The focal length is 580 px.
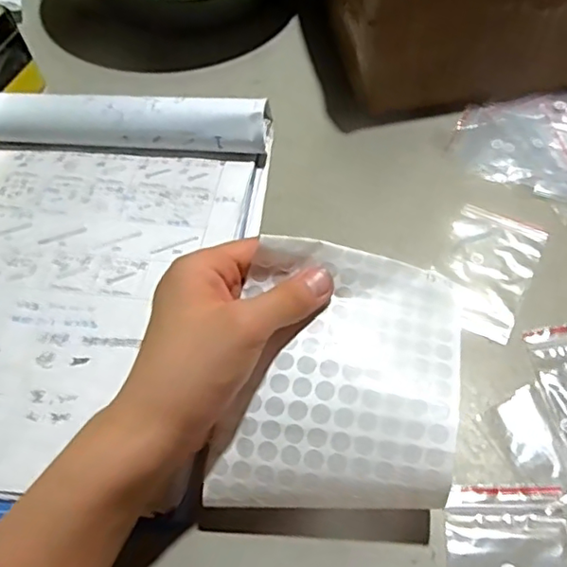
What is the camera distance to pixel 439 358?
12.08 inches

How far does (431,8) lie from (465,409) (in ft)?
0.99

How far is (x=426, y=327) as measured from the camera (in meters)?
0.32

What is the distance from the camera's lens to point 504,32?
46.1 centimetres

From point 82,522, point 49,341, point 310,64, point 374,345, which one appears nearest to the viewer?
point 82,522

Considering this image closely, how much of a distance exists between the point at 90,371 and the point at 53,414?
0.104 feet

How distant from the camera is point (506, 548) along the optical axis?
30.1cm

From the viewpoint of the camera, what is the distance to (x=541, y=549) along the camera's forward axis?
0.981 ft

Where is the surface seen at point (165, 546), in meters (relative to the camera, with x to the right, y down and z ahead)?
(-0.062, 0.143, 0.326)

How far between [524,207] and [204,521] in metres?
0.32

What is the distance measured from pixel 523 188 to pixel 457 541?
0.899 ft

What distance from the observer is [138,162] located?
474 millimetres

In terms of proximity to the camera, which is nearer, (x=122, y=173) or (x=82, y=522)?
(x=82, y=522)

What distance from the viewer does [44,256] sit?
1.425 feet

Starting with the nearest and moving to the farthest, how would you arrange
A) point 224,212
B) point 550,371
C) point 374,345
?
point 374,345 → point 550,371 → point 224,212

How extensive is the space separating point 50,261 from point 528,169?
368 mm

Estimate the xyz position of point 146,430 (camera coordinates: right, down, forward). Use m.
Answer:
(-0.057, 0.064, 0.263)

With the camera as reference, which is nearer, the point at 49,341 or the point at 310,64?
the point at 49,341

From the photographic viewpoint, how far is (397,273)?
33.1 centimetres

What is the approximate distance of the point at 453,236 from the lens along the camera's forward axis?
426mm

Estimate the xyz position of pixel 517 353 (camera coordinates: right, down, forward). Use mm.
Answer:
(155, 46, 366)

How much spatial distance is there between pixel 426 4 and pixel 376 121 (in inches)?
3.97

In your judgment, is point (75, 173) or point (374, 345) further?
point (75, 173)
